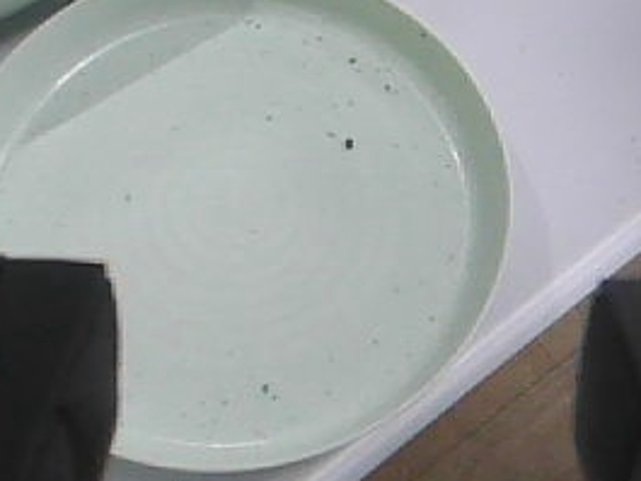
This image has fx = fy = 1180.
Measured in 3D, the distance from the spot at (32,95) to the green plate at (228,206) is 8.0 cm.
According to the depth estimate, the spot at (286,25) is 43.6 cm from the camera.
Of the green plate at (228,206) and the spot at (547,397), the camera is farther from the spot at (547,397).
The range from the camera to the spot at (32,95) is 41.5 cm.
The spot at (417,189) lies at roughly 40.9 cm from the camera.
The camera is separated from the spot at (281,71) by 42.9 cm.
